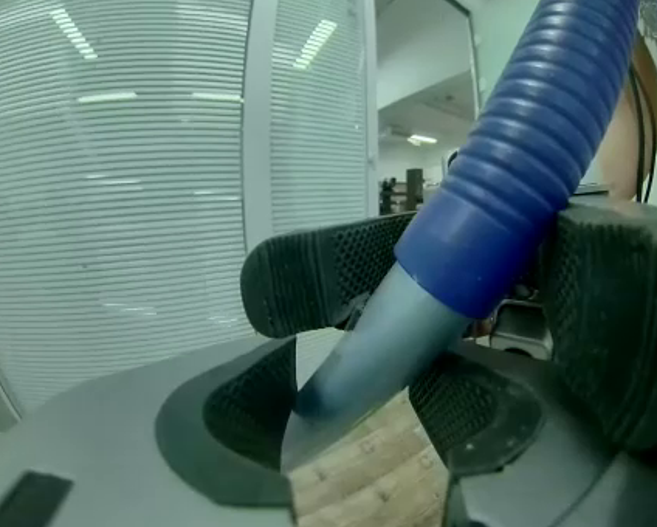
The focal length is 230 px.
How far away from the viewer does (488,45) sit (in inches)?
36.52

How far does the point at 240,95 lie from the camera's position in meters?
0.65

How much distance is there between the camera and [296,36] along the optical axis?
638mm

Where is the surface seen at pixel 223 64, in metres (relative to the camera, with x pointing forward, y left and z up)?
(0.590, 0.380, 0.658)

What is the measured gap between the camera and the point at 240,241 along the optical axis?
80.2 cm

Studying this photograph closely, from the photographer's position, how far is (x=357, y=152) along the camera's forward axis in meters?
0.89

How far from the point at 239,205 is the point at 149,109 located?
0.44 meters

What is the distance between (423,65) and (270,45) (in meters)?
2.35

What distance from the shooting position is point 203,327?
825 millimetres

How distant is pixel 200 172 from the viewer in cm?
68.3

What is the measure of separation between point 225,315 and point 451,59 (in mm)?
2844

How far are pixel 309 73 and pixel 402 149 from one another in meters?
4.90

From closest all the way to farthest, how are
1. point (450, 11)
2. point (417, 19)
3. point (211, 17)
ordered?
point (211, 17)
point (450, 11)
point (417, 19)

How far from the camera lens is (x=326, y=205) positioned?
0.91 meters

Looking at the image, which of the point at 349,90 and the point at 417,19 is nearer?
the point at 349,90

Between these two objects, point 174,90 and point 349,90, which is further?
point 349,90

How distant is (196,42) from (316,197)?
726 mm

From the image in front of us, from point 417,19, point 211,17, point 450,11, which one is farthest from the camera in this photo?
point 417,19

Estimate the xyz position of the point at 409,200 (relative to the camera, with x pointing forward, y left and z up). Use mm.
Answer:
(2637, -985, 743)

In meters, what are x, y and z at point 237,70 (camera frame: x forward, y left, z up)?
(0.616, 0.334, 0.648)

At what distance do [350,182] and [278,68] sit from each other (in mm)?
530

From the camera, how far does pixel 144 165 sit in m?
0.60

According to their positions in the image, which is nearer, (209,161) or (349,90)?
(209,161)
